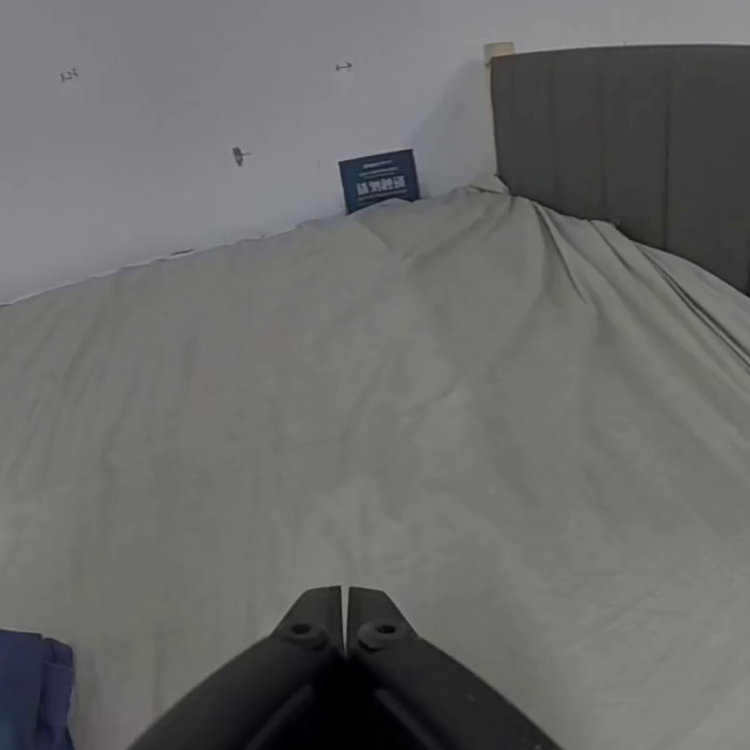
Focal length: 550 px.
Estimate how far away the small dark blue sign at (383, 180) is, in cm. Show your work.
Actual span: about 17.4 cm
Opposite edges: (343, 187), (416, 175)
Span in pixels = sqrt((416 - 343)^2 + (187 - 175)^2) = 74 px
Distance from the camera = focal length * actual span / span in pixels = 550 * 17.4 / 74 = 129.3 cm
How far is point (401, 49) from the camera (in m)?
1.11
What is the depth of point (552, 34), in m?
1.13
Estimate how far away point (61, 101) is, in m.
1.03
